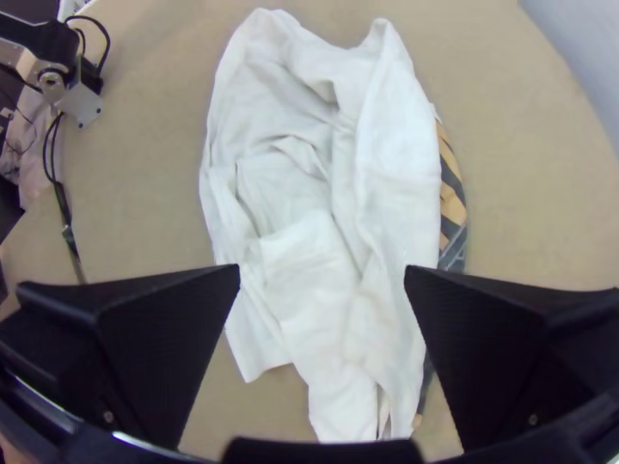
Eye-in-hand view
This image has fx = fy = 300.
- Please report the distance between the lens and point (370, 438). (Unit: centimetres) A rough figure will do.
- Depth: 23 centimetres.
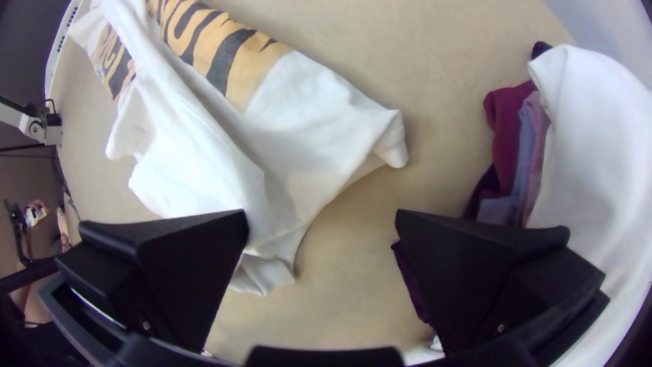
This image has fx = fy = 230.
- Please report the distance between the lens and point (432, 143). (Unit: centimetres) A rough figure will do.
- Depth: 16 centimetres.
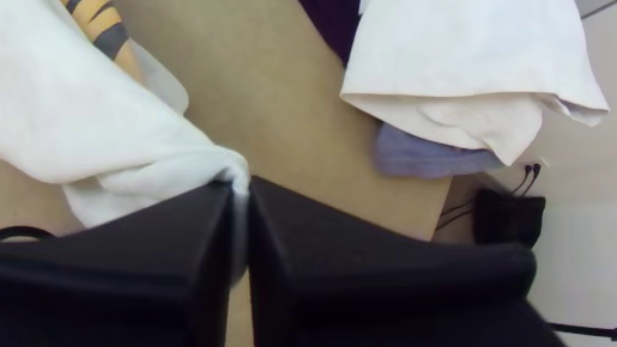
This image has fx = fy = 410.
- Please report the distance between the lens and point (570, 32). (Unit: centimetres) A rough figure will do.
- Depth: 28 centimetres.
